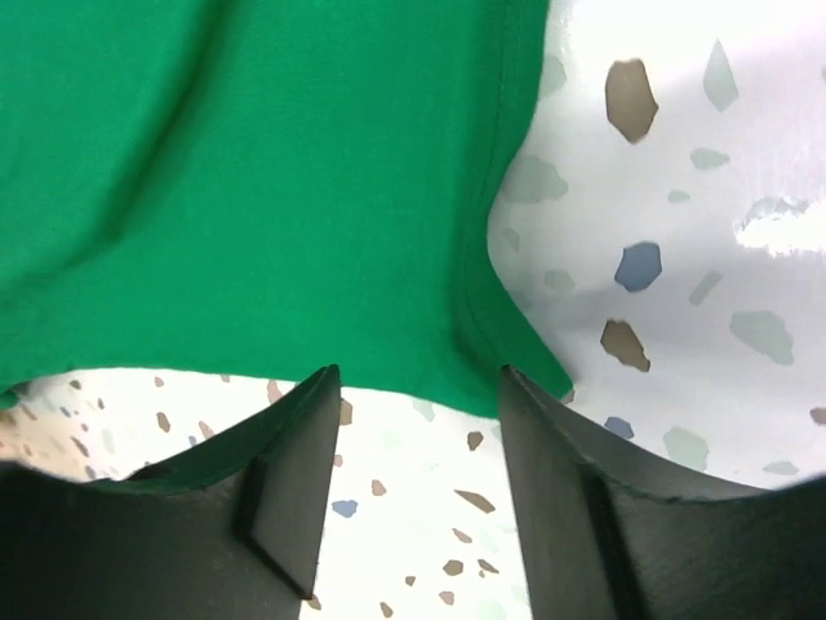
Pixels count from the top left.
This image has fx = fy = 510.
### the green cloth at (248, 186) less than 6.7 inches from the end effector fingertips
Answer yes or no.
Yes

